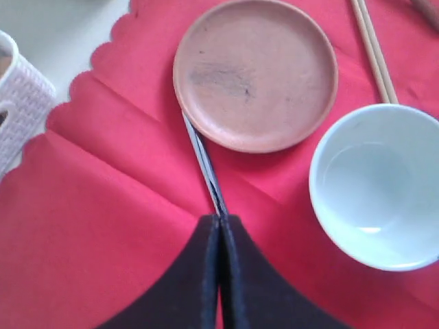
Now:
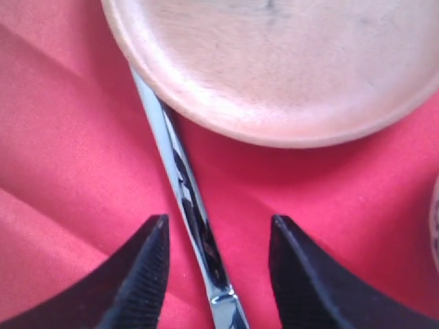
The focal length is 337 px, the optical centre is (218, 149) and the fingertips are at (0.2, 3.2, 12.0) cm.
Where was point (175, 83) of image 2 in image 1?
[206, 125]
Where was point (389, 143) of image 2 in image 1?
[299, 151]
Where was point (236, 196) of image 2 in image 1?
[232, 176]
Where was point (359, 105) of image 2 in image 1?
[285, 134]
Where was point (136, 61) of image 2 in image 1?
[189, 115]
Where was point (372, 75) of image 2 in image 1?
[291, 122]
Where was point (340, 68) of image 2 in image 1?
[277, 119]
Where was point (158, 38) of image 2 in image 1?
[198, 106]
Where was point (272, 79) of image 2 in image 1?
[248, 123]
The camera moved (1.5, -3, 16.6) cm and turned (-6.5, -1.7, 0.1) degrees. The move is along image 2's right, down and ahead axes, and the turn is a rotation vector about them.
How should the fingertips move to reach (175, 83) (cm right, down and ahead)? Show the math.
Same point in image 1: (206, 125)
Lens distortion: small
Corrected for the turn = (206, 125) rotated by (6.5, 1.7, -0.1) degrees = (216, 86)
Shift in x = 216 - 175 = 41 px
Pixels from centre = 216 - 218 = -2 px
Depth = (focal length * move right - pixels from centre * move ahead) / shift = (337 * 1.5 - (-2) * 16.6) / 41 = (505.5 - (-33.2)) / 41 = 538.7 / 41 = 13.1 cm
Right of the camera = (x - centre x) * depth / focal length = (175 - 218) * 13.1 / 337 = -1.7 cm
Down from the camera = (y - centre y) * depth / focal length = (83 - 149) * 13.1 / 337 = -2.6 cm
From the fingertips = (right, down, depth) - fingertips = (-1.7, -2.6, 13.1) - (0.2, 3.2, 12.0) = (-1.9, -5.8, 1.1) cm
Would closing now pinch that exact spot? no
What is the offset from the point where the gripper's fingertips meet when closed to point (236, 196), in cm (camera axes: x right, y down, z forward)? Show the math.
Same point in image 1: (232, 176)
Lens distortion: small
Corrected for the turn = (232, 176) rotated by (6.5, 1.7, -0.1) degrees = (242, 138)
Shift in y = 138 - 196 = -58 px
Pixels from centre = 138 - 149 = -11 px
Depth = (focal length * move down - pixels from centre * move ahead) / shift = (337 * (-3) - (-11) * 16.6) / (-58) = (-1011 - (-182.6)) / (-58) = -828.4 / (-58) = 14.3 cm
Right of the camera = (x - centre x) * depth / focal length = (236 - 218) * 14.3 / 337 = 0.8 cm
Down from the camera = (y - centre y) * depth / focal length = (196 - 149) * 14.3 / 337 = 2.0 cm
From the fingertips = (right, down, depth) - fingertips = (0.8, 2.0, 14.3) - (0.2, 3.2, 12.0) = (0.6, -1.2, 2.3) cm
Would closing now pinch that exact spot? no
